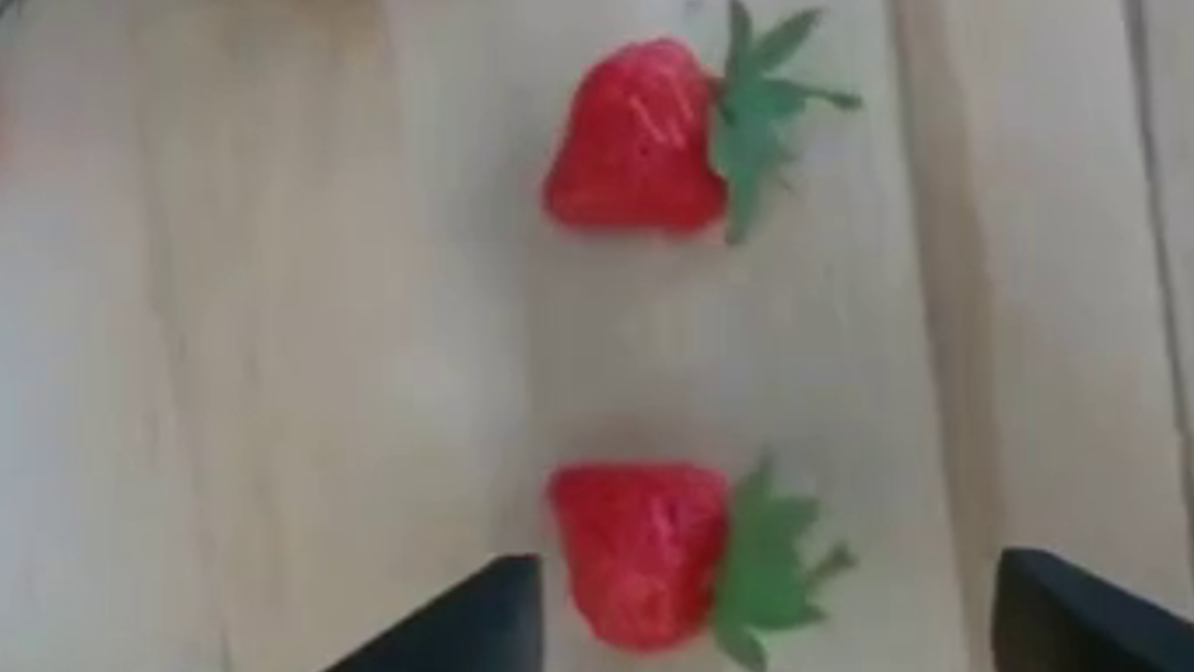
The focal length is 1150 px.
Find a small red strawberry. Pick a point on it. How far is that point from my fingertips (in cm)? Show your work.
Where the fingertips would meet: pixel (798, 614), depth ≈ 10.9 cm
Small red strawberry: pixel (674, 152), depth ≈ 17.5 cm
Forward = object depth - fingertip depth = 17.5 - 10.9 = 6.6 cm
Right of the fingertips ≈ -1.3 cm
Down from the fingertips ≈ -6.0 cm
Straight-line distance = √(forward² + right² + down²) = √(6.6² + (-1.3)² + (-6.0)²) = 9.0 cm
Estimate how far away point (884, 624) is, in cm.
20.4
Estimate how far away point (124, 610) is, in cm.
19.8
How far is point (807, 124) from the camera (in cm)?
20.1
